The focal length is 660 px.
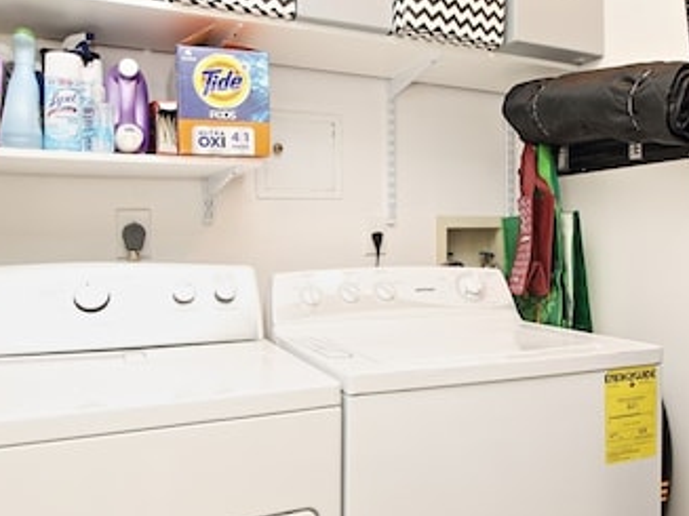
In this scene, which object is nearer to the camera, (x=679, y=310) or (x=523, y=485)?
(x=523, y=485)

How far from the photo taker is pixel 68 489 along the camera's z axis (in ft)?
3.12

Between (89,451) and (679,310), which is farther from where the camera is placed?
(679,310)

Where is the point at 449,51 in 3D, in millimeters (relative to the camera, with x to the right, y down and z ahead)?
(284, -544, 1743)

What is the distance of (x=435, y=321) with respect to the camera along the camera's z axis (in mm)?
1708

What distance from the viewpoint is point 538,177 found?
1955 mm

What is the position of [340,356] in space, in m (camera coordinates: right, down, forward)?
(0.00, 0.19, 1.29)

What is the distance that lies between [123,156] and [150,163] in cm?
6

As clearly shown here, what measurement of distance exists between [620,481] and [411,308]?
0.67 m

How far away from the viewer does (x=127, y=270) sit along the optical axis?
1.52 metres

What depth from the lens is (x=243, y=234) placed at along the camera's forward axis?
1.88 metres

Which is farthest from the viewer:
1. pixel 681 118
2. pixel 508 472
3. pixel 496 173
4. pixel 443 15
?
pixel 496 173

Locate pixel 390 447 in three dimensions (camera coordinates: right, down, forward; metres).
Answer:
(0.08, 0.33, 1.13)

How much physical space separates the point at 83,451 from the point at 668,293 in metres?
1.47

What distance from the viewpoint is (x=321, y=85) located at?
1.96 metres

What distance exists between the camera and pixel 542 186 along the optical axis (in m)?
1.93

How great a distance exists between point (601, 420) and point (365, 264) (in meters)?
0.90

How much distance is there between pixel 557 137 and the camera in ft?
5.86

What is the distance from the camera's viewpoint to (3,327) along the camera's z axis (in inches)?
54.9

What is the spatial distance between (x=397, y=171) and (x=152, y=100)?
0.72m

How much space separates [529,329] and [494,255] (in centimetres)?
57

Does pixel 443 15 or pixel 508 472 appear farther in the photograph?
pixel 443 15

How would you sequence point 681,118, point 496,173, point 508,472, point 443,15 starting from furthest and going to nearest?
point 496,173, point 443,15, point 681,118, point 508,472
